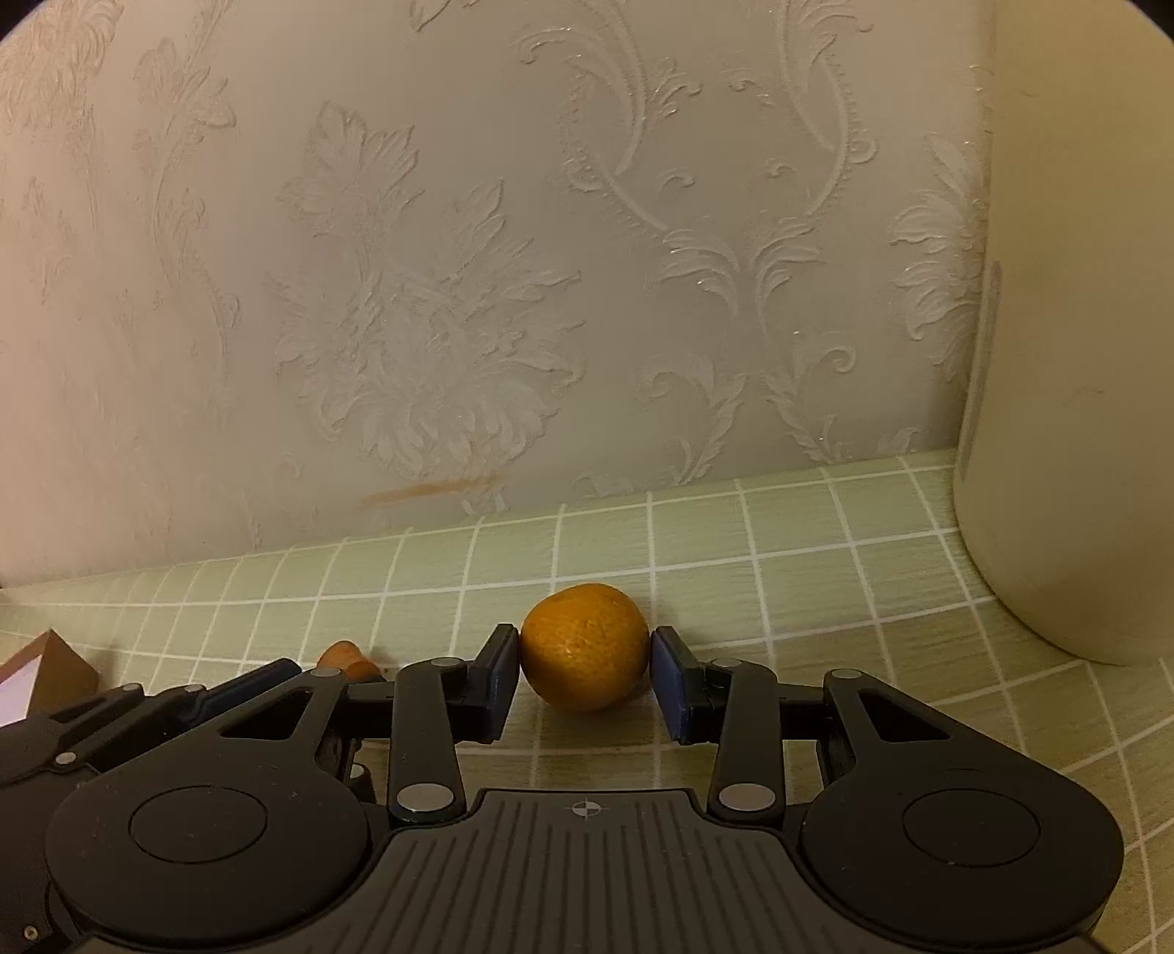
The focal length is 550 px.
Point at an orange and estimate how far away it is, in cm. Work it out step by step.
Location: (585, 641)
Edge pixels: (524, 672), (645, 623)
Apparent size = √((645 - 524)² + (672 - 623)²) = 131 px
Physical size ≈ 3.2 cm
Distance = focal length × physical size / apparent size = 550 × 3.2 / 131 = 13.4 cm
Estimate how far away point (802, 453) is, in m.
0.233
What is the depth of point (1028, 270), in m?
0.097
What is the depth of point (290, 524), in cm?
28.0
